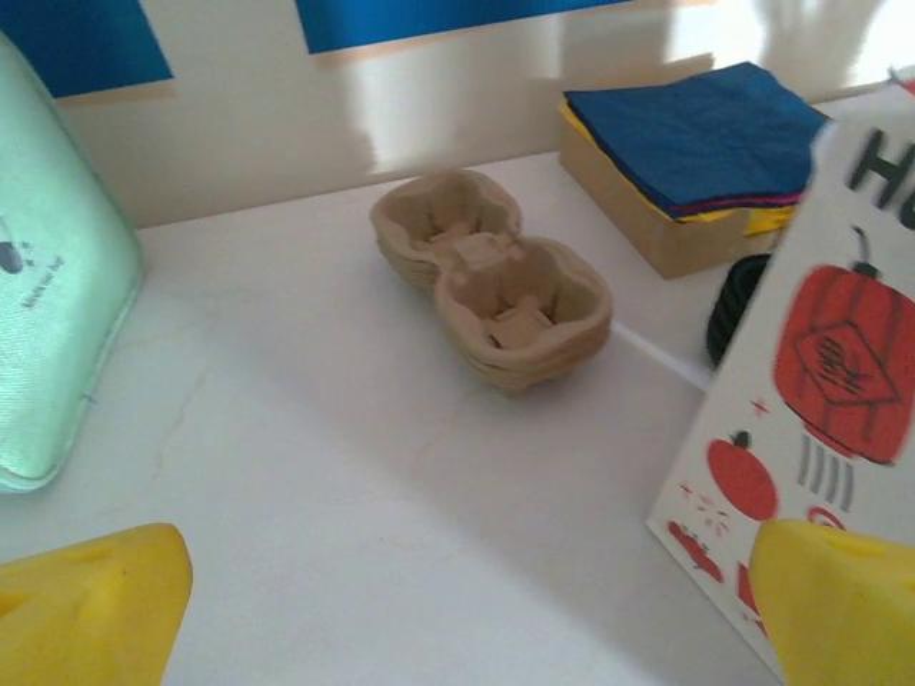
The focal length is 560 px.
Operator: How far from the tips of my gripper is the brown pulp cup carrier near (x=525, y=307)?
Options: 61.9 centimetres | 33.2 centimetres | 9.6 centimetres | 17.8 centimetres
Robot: 33.2 centimetres
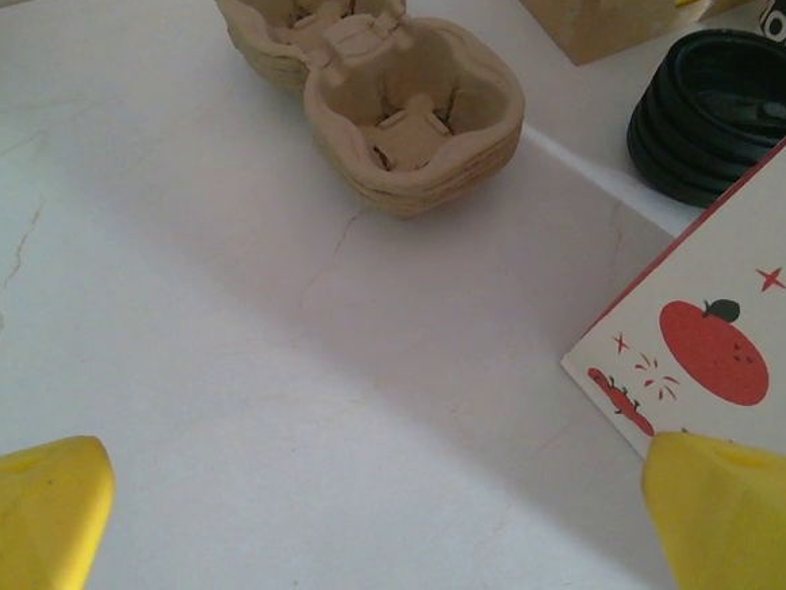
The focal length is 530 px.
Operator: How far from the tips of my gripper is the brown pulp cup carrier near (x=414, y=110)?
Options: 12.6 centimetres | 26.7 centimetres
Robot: 26.7 centimetres
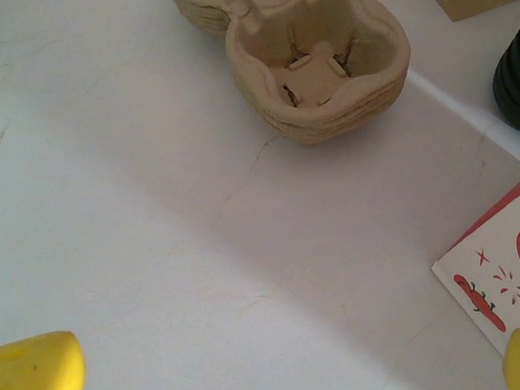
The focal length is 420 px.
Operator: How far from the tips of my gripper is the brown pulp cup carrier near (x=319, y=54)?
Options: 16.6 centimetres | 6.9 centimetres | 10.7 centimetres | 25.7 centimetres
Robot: 25.7 centimetres
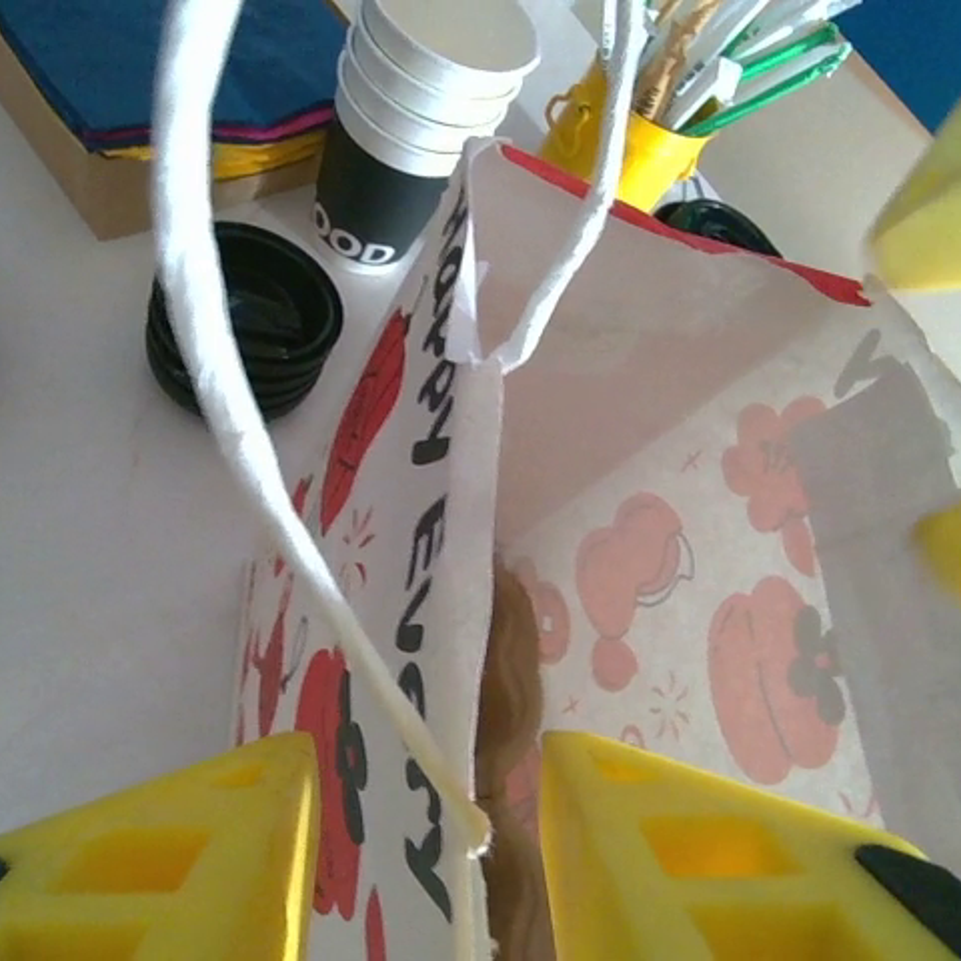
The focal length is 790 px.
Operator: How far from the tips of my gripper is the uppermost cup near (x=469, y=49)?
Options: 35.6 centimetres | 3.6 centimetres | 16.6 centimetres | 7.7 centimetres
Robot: 35.6 centimetres
